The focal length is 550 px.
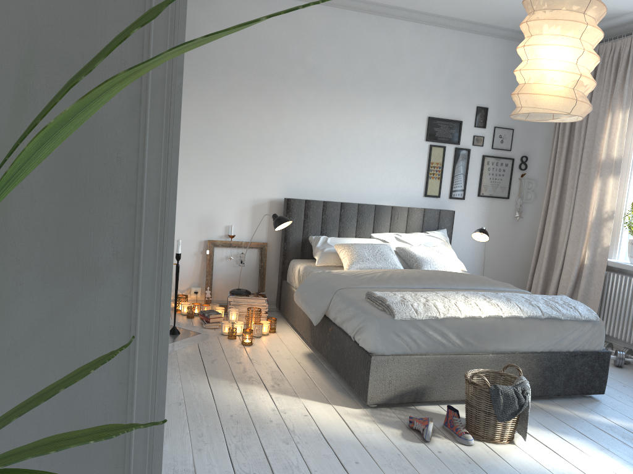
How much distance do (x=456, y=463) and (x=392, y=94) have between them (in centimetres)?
355

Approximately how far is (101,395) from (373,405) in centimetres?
222

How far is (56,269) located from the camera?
1007mm

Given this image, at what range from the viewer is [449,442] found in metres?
2.73

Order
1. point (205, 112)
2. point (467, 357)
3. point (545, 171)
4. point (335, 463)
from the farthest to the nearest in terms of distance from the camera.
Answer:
point (545, 171), point (205, 112), point (467, 357), point (335, 463)

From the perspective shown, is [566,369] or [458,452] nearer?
[458,452]

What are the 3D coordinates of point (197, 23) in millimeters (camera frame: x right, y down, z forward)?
(-981, -1843, 4518)

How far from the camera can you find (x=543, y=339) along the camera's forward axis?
3.24 metres

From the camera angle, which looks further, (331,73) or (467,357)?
(331,73)

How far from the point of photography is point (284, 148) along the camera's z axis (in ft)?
16.0

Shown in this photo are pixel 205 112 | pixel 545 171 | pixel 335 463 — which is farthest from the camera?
pixel 545 171

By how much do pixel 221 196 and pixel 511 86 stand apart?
308 centimetres

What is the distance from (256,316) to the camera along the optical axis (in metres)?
4.25

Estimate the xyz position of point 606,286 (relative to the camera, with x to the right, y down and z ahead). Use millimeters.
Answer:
(2548, 349, 4813)

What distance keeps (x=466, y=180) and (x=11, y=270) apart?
495 centimetres

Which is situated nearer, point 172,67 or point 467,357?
point 172,67

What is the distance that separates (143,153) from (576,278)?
4.79m

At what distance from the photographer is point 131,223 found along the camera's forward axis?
1.03 metres

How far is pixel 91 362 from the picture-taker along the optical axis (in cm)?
67

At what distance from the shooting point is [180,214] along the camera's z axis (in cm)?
470

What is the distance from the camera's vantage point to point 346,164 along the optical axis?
16.6 feet

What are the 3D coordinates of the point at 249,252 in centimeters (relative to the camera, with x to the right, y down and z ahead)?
(-60, 5, 492)

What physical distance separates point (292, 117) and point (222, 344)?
2.12 metres
